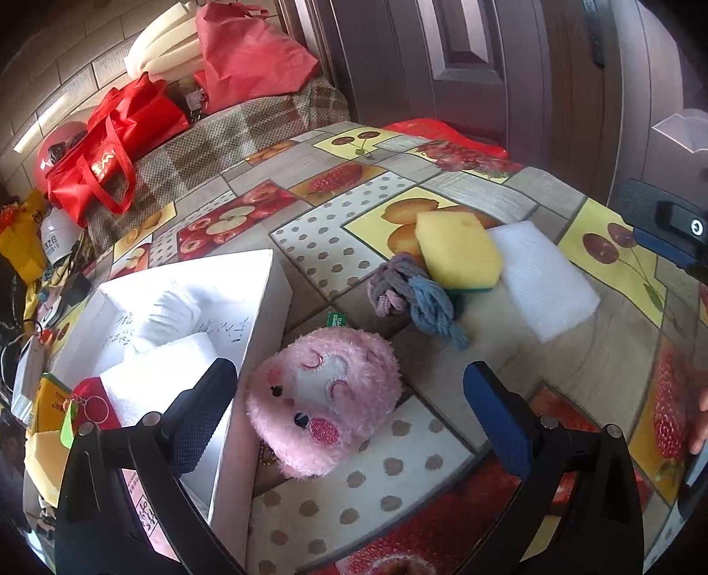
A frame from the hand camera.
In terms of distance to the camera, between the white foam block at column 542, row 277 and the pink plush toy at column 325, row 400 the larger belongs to the white foam block.
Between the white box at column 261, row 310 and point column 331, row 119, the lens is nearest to the white box at column 261, row 310.
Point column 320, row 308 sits 0.187 m from the camera.
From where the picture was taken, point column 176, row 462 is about 0.055 m away.
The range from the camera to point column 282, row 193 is 0.328 m.
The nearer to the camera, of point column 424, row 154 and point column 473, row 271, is point column 473, row 271.
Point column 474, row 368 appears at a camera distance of 0.098 m.
